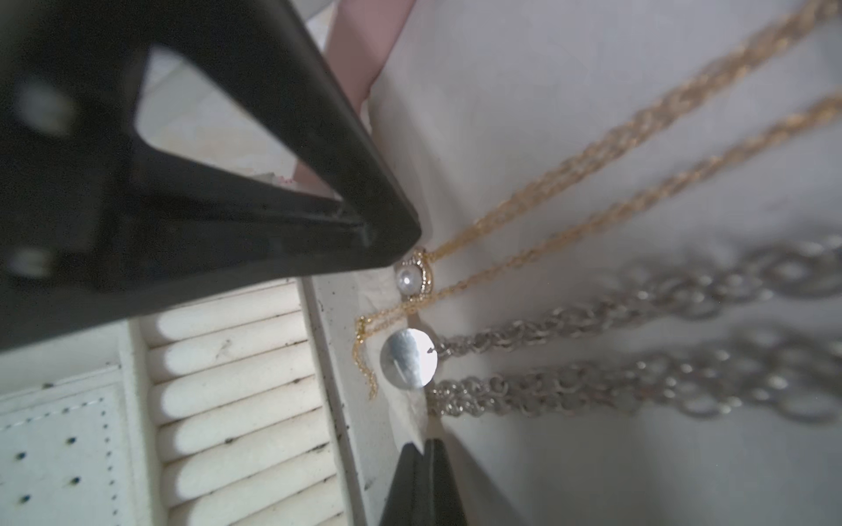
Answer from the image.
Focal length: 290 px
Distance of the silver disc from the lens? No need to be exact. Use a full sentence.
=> The silver disc lies at roughly 94 millimetres from the camera.
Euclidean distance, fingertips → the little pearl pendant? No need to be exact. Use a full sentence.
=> The little pearl pendant is located 51 millimetres from the end effector's fingertips.
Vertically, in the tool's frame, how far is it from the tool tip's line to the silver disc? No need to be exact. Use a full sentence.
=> In the tool frame, the up-or-down offset from the tool line to the silver disc is 24 millimetres up.
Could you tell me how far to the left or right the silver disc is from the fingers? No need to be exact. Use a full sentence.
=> I need to move sideways to line up with the silver disc, and the move is 3 millimetres left.
